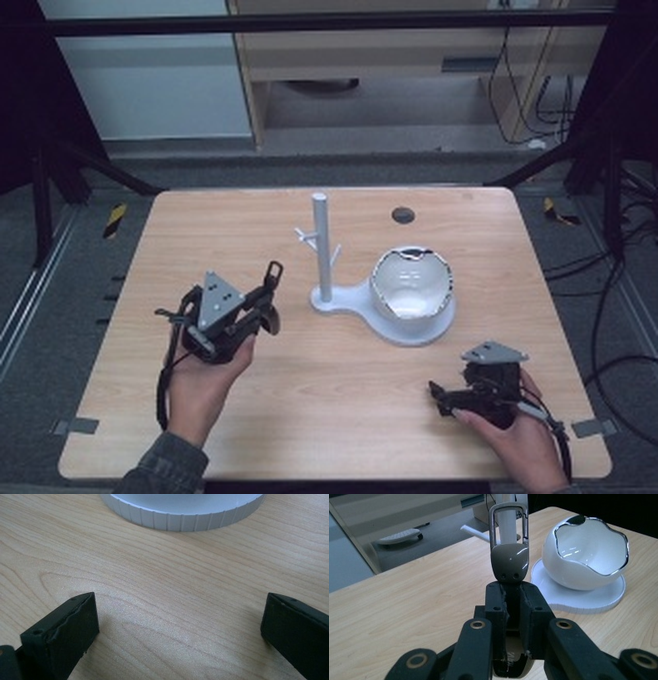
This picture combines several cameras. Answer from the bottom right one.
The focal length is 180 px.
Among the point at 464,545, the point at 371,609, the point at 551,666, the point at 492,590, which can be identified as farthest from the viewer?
the point at 464,545

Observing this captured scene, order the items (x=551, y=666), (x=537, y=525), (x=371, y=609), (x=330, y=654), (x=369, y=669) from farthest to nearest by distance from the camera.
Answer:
(x=537, y=525), (x=371, y=609), (x=330, y=654), (x=369, y=669), (x=551, y=666)

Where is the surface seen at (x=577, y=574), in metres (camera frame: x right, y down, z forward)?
(0.124, -0.019, 0.265)

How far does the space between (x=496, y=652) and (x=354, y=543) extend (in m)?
1.474

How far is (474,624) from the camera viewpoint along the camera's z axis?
0.241 feet

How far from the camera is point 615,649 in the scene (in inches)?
9.90

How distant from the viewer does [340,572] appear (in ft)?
4.006

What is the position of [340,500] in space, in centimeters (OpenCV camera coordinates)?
(-89.9, -51.2, 104.8)

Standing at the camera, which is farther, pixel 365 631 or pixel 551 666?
pixel 365 631

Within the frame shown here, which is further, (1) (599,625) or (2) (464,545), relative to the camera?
(2) (464,545)

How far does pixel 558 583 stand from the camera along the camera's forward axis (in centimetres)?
33.7

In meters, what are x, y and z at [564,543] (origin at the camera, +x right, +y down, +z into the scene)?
(0.136, -0.084, 0.346)

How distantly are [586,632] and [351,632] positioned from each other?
401 mm

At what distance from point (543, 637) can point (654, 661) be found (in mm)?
37

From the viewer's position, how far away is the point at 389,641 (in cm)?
29.9

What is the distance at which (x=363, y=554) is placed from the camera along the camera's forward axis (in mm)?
1245

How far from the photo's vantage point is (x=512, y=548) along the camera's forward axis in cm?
9.8

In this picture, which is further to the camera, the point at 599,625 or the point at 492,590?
the point at 599,625

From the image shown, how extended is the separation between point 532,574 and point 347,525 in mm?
1315

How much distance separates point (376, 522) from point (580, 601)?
1.384m

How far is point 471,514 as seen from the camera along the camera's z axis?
2233 mm

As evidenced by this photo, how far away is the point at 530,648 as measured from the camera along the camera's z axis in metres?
0.084
